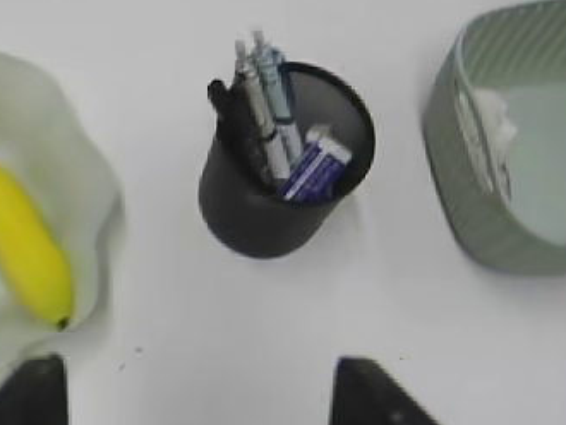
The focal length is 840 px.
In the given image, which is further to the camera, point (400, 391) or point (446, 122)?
point (446, 122)

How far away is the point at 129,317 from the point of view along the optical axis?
1.599 feet

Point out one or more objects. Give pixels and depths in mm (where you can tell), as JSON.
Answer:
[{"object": "black mesh pen holder", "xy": [275, 180]}, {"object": "blue-and-white eraser", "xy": [316, 167], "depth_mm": 451}]

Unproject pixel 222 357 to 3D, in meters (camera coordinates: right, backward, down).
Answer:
(-0.036, -0.492, 0.084)

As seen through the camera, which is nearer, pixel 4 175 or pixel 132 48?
pixel 4 175

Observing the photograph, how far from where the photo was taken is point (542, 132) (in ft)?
1.919

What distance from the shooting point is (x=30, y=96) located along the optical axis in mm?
463

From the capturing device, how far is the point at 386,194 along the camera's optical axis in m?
0.547

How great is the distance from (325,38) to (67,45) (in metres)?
0.173

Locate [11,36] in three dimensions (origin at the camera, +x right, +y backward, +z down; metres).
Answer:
(-0.176, -0.529, -0.114)

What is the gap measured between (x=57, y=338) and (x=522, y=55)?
0.339 meters

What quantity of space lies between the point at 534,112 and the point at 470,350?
0.172m

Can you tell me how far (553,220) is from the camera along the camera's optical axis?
0.565 meters

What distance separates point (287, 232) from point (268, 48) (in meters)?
0.101

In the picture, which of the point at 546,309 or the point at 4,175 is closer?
the point at 4,175

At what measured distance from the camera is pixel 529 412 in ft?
1.707

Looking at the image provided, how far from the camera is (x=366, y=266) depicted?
529 millimetres

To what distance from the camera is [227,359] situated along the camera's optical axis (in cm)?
49.2
